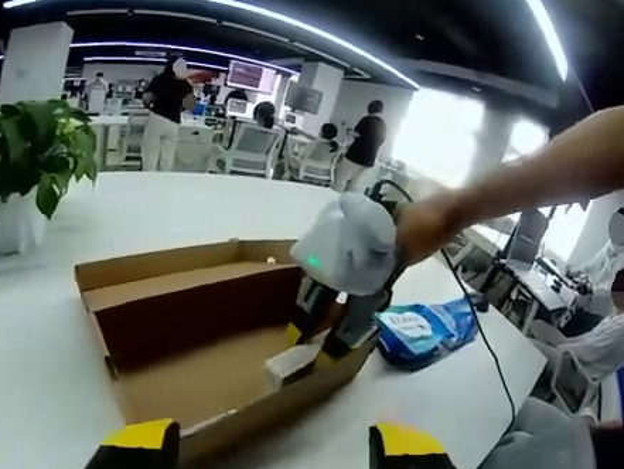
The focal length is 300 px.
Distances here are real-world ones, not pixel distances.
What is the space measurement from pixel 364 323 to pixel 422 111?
5573 mm

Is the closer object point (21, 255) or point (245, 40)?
point (21, 255)

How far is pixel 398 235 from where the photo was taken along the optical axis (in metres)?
0.25

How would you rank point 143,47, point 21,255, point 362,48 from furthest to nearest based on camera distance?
1. point 143,47
2. point 362,48
3. point 21,255

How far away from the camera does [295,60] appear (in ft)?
18.25

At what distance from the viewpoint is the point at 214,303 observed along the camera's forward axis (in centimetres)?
33.6

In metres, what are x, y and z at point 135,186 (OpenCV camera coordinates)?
(-0.529, -0.168, 0.790)

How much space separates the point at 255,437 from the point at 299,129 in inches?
150.19

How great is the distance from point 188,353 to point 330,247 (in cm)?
22.8

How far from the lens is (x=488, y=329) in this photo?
25.20 inches

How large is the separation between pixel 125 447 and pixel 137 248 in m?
0.51

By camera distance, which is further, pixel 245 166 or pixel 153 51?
pixel 153 51

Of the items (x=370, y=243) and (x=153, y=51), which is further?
(x=153, y=51)

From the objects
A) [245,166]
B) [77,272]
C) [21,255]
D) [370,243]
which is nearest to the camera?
[370,243]

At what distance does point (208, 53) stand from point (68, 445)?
6.73m

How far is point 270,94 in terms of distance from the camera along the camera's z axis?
322.7cm

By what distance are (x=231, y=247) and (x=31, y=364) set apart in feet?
1.23

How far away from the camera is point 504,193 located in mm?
243

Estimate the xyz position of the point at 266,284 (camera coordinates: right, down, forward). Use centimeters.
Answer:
(-6.0, 6.6, 38.9)

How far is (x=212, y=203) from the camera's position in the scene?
814mm

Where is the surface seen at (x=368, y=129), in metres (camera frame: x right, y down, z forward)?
(0.672, -1.229, 3.286)

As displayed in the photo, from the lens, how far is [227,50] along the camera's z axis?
5229 millimetres

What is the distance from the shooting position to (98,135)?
7.466 feet
